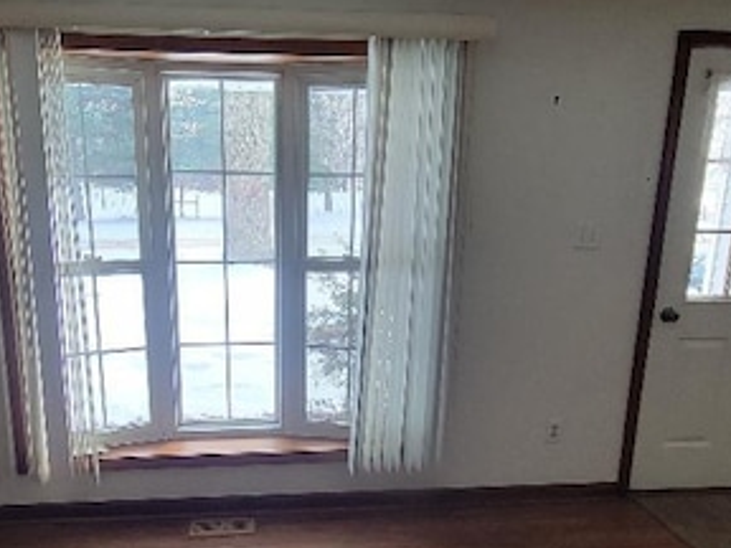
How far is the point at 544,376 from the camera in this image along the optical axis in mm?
2987

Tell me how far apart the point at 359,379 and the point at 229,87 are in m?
1.32

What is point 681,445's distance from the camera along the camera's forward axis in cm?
318

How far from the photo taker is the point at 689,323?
10.2 ft

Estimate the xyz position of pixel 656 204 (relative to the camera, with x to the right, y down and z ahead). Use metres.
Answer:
(1.21, -0.28, 2.96)

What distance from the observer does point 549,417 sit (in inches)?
119

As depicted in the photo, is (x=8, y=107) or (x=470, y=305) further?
(x=470, y=305)

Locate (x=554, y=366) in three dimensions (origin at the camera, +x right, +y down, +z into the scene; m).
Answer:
(0.82, 0.42, 2.99)

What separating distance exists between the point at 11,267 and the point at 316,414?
4.75 feet

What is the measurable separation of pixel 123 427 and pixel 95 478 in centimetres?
25

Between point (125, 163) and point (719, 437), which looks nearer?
point (125, 163)

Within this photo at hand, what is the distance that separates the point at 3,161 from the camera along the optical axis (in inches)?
92.5

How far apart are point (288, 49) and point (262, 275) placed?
0.92 metres

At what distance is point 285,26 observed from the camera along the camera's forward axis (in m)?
2.47

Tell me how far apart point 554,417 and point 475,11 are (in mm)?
1756

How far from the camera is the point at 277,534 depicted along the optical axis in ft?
8.69

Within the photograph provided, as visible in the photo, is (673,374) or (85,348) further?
(673,374)

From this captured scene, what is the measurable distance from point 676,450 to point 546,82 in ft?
5.90

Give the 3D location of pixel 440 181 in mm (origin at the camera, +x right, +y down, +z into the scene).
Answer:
(282, -358, 2697)

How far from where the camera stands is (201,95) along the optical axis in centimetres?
269

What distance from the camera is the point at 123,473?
2685 mm
